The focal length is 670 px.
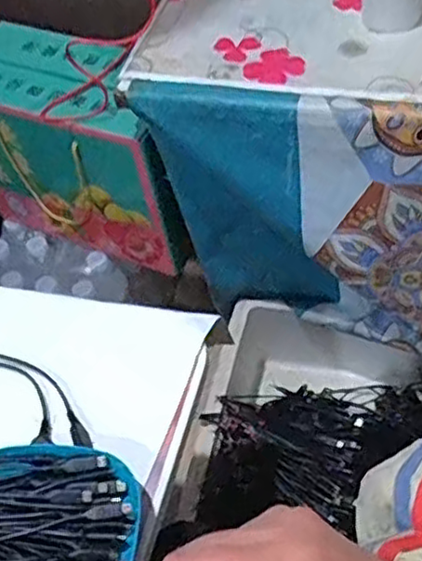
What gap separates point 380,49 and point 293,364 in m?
0.533

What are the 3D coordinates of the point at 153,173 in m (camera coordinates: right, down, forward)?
(-0.067, -0.127, 0.832)

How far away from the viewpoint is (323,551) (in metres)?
0.229

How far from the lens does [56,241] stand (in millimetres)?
1066

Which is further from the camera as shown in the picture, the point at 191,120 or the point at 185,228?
the point at 185,228

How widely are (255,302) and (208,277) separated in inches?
3.03

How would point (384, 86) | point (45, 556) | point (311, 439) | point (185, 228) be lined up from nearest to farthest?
point (45, 556) < point (384, 86) < point (311, 439) < point (185, 228)

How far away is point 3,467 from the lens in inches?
17.49

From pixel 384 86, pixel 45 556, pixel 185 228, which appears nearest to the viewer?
pixel 45 556

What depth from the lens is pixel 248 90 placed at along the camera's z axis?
27.74 inches

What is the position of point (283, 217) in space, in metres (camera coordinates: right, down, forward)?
(0.086, -0.073, 0.800)

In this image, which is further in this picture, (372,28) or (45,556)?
(372,28)

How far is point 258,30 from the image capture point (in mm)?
770

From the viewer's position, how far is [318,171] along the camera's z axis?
2.395ft

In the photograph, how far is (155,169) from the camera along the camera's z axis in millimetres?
827

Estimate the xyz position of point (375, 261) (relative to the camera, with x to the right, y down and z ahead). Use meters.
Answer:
(0.197, -0.023, 0.794)

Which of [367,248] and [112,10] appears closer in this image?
[367,248]

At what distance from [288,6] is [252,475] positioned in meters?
0.536

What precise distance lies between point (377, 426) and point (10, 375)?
0.486m

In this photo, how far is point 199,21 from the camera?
0.800m

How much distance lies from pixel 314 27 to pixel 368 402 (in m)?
0.526

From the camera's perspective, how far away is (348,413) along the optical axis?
0.860 metres

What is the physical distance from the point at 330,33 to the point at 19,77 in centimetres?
40.1
